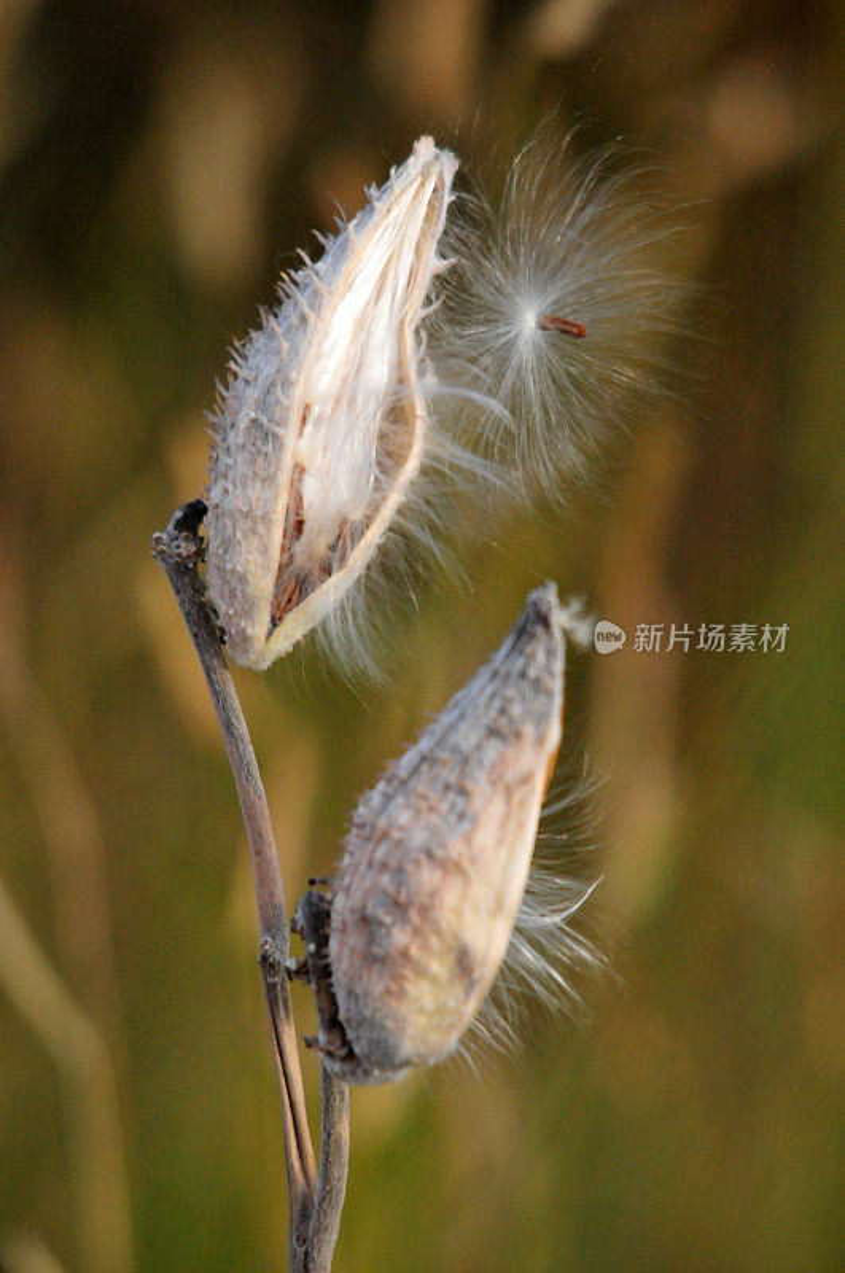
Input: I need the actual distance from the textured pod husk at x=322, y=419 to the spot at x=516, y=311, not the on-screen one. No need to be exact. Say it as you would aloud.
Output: Six centimetres.
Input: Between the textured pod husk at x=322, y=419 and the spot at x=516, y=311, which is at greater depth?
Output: The spot at x=516, y=311.
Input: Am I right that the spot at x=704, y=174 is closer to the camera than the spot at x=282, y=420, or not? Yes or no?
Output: No.
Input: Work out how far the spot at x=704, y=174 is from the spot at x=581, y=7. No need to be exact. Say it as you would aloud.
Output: Four centimetres.
